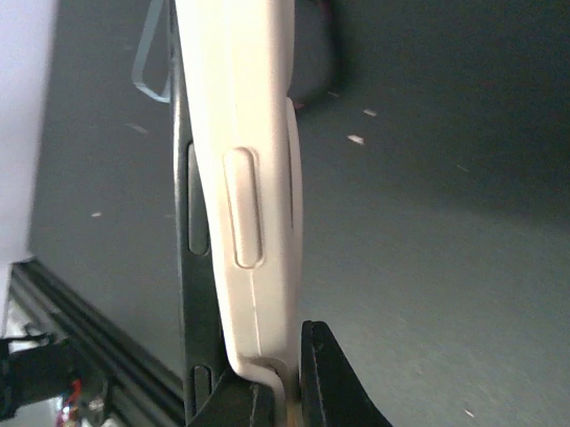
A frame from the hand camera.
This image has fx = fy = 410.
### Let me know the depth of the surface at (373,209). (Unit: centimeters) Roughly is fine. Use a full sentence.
The distance from the camera to the surface at (373,209) is 24 cm.

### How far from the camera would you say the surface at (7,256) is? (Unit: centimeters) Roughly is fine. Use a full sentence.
The camera sees the surface at (7,256) at a depth of 71 cm.

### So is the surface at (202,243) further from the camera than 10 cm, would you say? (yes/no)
No.

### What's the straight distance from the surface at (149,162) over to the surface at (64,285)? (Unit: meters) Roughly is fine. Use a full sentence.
A string stretched from the surface at (149,162) to the surface at (64,285) would measure 0.26 m.

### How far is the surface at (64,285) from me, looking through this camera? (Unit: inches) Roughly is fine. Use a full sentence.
Measured from the camera, the surface at (64,285) is 22 in away.

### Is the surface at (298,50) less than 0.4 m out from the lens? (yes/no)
Yes.

